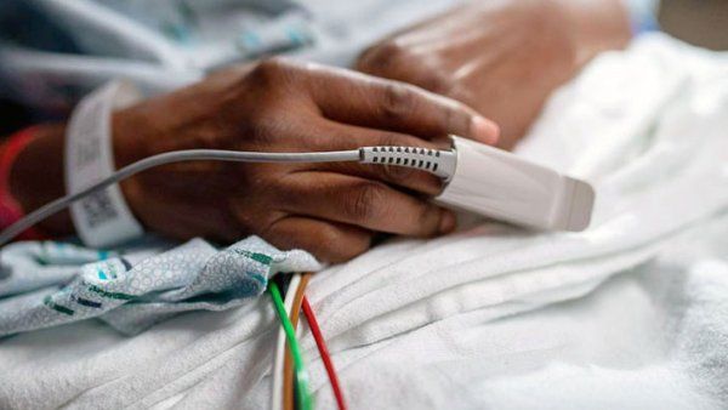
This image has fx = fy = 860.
A grasp on the white hospital wristband at <97, 166> requires a jaw opening of about 0.8 inches.
Width-wise, the white sensor clip comes in at 1.0 inches.
Along its longest axis, the white sensor clip measures 2.2 inches.
In real life, the white hospital wristband at <97, 166> is about 2.7 inches long.
The scene depth at the white hospital wristband at <97, 166> is 14.6 inches.
